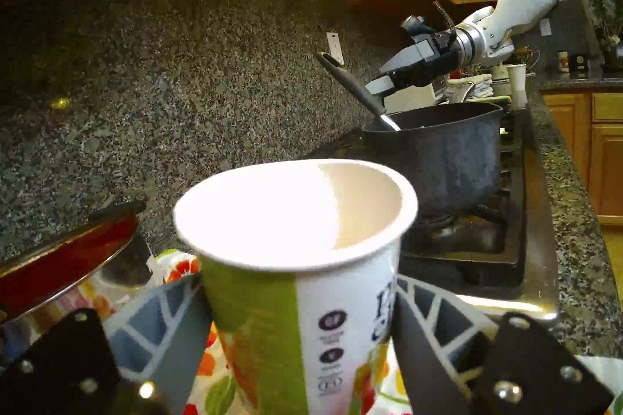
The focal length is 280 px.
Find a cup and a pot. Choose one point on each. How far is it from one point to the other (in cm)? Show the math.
Cup: at (295, 241), depth: about 12.8 cm
Pot: at (445, 149), depth: about 25.1 cm
Gap in the image plane: about 14.9 cm
Depth gap = 25.1 - 12.8 = 12.3 cm
Straight-line distance = sqrt(gap in the image plane^2 + depth gap^2) = sqrt(14.9^2 + 12.3^2) = 19.3 cm
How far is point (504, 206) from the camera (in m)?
0.269
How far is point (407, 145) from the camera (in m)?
0.263
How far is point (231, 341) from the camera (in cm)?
8.6
